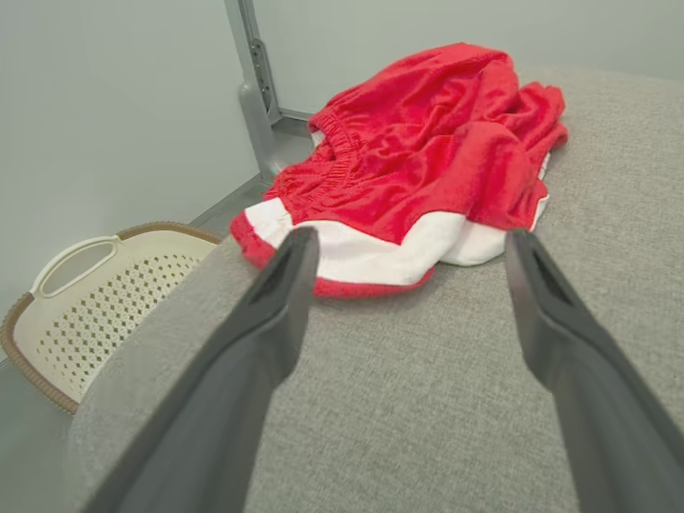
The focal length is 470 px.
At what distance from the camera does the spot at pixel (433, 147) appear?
about 11 in
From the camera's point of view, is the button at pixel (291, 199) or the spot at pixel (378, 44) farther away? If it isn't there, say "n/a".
n/a
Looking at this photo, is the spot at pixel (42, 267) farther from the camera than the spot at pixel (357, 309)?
yes
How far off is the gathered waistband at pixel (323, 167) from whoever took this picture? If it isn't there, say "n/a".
about 13 in
